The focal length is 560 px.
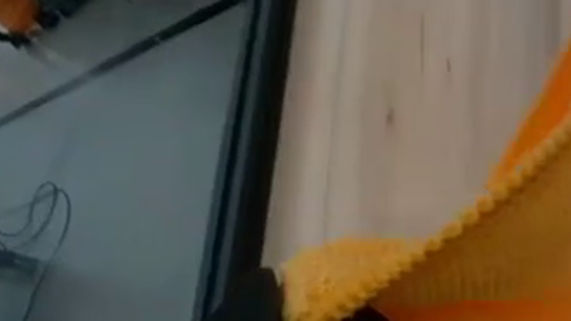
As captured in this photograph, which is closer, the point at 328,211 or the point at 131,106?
the point at 328,211

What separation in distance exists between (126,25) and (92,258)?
1.094m

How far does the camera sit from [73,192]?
2.324 metres

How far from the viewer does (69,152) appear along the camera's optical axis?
2.485m

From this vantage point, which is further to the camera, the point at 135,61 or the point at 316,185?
the point at 135,61

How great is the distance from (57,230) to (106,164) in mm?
378

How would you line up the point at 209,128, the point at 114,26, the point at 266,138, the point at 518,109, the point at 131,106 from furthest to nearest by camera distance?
the point at 114,26 > the point at 131,106 > the point at 209,128 > the point at 266,138 > the point at 518,109

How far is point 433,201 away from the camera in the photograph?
0.213 metres

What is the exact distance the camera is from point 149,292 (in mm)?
1731

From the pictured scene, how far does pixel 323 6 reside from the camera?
0.981 feet

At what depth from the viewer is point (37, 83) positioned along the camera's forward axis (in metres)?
3.073

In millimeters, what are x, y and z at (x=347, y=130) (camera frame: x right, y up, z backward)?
(27, 13, -256)

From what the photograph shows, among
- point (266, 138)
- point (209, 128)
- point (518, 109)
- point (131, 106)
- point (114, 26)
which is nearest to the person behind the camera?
point (518, 109)

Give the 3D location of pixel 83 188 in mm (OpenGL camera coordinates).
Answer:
(-844, -119, -2276)

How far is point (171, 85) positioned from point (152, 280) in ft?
2.445

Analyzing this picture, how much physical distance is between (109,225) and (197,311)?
1.898 meters

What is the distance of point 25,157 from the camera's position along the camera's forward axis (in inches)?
111.22

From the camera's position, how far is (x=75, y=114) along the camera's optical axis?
2.597 metres

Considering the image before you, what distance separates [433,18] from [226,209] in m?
0.125

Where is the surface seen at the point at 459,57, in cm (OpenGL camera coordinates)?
(6.8, 4.0, -22.9)

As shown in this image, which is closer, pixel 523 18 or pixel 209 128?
pixel 523 18

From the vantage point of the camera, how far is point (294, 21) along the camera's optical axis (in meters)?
0.311

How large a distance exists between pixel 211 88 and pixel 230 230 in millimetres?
1680
